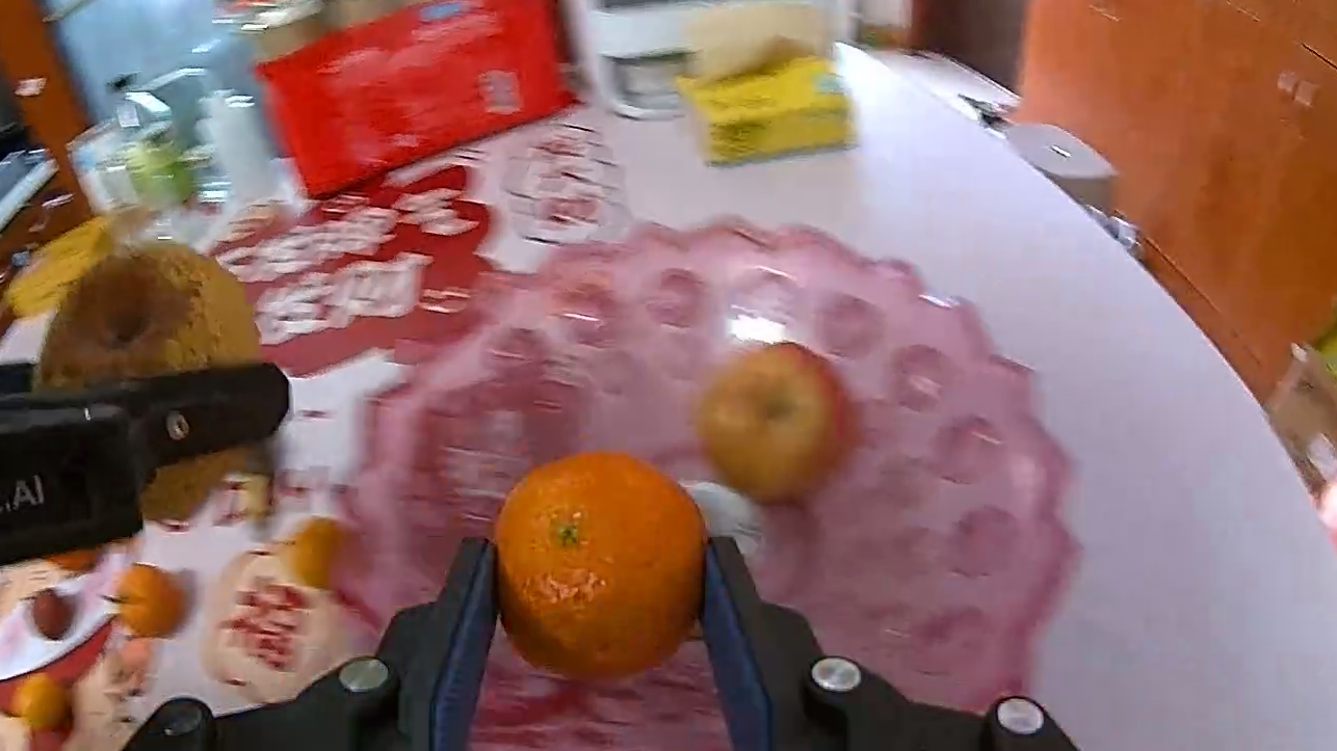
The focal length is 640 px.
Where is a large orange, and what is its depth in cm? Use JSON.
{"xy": [597, 537], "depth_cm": 10.8}
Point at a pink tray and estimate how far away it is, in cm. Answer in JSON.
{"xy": [926, 565], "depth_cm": 21.2}
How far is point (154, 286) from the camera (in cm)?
11.7
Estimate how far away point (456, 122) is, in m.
0.563
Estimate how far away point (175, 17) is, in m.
0.558
